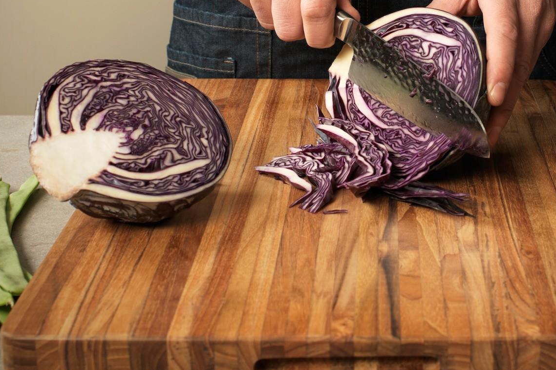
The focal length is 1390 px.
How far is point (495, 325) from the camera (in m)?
1.001
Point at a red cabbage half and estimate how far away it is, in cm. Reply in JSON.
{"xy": [382, 130], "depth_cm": 129.4}
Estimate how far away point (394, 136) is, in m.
1.286
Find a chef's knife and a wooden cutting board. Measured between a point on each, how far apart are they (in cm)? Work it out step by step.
Chef's knife: pixel (410, 87), depth ≈ 122.2 cm
Wooden cutting board: pixel (357, 281), depth ≈ 105.2 cm
Gap in the image plane ≈ 15.4 cm
Depth gap = 122.2 − 105.2 = 17.0 cm
Distance = √(gap in the image plane² + depth gap²) = √(15.4² + 17.0²) = 22.9 cm
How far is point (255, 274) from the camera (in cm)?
106.2
